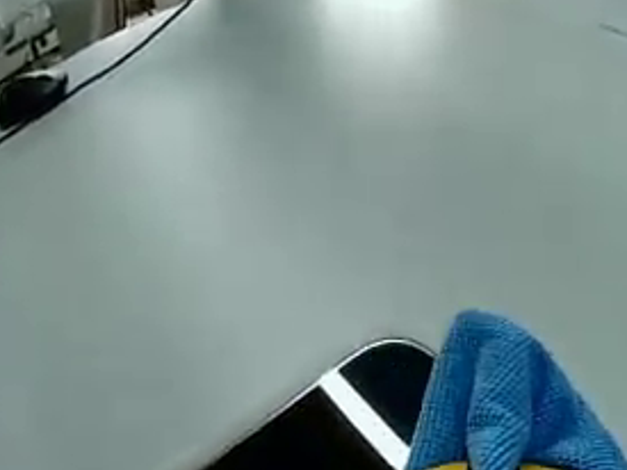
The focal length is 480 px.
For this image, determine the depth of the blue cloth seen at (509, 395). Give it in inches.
4.1 inches
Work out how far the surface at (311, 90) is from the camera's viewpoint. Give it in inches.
12.2 inches
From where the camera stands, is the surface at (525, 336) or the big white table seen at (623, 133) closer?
the surface at (525, 336)
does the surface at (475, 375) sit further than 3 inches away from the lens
yes
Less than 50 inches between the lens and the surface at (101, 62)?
yes
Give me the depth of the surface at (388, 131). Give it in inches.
10.1 inches
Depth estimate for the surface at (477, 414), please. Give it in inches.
4.1 inches
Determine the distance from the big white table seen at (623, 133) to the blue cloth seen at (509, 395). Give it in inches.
7.7 inches
